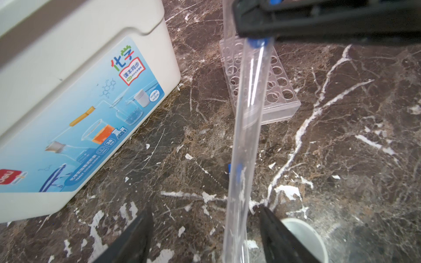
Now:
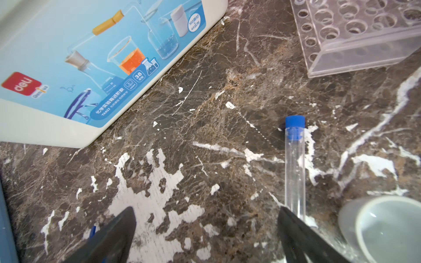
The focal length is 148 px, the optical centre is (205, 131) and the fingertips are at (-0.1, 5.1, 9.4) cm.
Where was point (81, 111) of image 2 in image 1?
[55, 183]
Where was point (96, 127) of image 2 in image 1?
[70, 191]
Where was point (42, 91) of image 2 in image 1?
[21, 177]
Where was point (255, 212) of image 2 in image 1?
[214, 245]
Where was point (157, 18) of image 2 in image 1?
[123, 102]
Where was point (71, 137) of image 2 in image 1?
[43, 207]
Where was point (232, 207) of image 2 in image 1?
[196, 244]
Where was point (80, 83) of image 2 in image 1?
[56, 161]
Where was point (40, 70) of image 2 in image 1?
[22, 162]
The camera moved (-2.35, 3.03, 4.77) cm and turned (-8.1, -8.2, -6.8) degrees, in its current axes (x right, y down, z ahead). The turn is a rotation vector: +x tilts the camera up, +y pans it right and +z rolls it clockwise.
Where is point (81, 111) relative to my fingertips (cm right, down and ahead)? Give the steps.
Same point in image 1: (55, 183)
Lens distortion: small, but non-square pixels can throw off triangulation
Depth ≈ 15.4 cm
Right of the camera ≈ -12.9 cm
Down from the camera ≈ -1.9 cm
Offset = (right, down, depth) − fingertips = (-12.9, -1.9, 15.4) − (-0.1, 5.1, 9.4) = (-12.8, -7.0, 6.0) cm
Would the fingertips close on that exact spot? no
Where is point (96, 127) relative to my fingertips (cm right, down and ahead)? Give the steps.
Same point in image 1: (70, 191)
Lens distortion: small, but non-square pixels can throw off triangulation
Depth ≈ 18.2 cm
Right of the camera = (x − centre x) × depth ÷ focal length = (96 − 205) × 18.2 ÷ 148 = -13.4 cm
Down from the camera = (y − centre y) × depth ÷ focal length = (127 − 131) × 18.2 ÷ 148 = -0.5 cm
Offset = (right, down, depth) − fingertips = (-13.4, -0.5, 18.2) − (-0.1, 5.1, 9.4) = (-13.3, -5.6, 8.8) cm
Would the fingertips close on that exact spot? no
